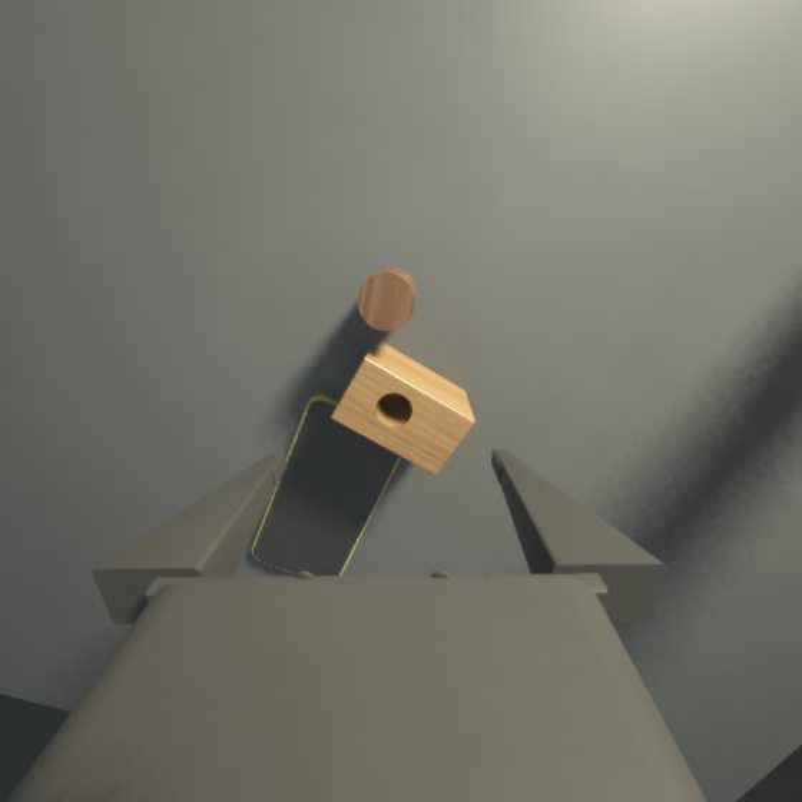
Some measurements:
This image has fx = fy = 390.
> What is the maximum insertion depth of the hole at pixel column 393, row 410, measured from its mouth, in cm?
approximately 2.5cm
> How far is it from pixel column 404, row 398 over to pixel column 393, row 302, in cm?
approximately 6.5cm
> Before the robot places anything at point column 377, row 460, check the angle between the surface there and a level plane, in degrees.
approximately 0 deg
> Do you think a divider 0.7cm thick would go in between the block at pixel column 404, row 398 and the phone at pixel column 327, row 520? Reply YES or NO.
NO
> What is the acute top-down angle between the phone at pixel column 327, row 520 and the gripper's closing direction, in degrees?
approximately 65 deg
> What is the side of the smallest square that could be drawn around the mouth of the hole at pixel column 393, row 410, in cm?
approximately 2.0cm
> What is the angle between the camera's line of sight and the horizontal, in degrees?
approximately 69 deg
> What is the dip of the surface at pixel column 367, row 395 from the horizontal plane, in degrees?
approximately 0 deg
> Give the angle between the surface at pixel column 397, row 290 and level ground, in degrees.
approximately 0 deg
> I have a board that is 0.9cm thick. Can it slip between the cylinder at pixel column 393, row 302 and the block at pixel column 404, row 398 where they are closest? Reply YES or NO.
YES
